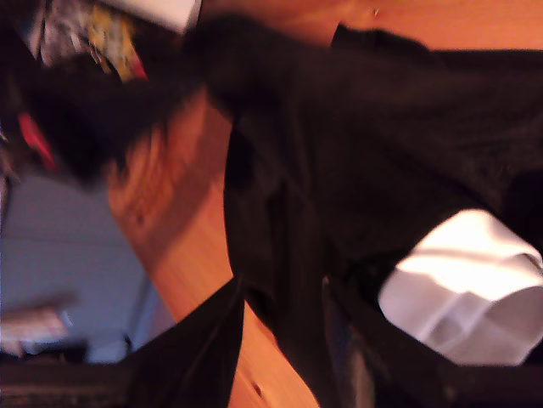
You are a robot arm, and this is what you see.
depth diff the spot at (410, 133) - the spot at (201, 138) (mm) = -271
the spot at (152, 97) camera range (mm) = 209
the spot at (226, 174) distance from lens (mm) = 434
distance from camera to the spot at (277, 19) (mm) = 428
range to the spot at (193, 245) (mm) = 493
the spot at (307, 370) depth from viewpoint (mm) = 290
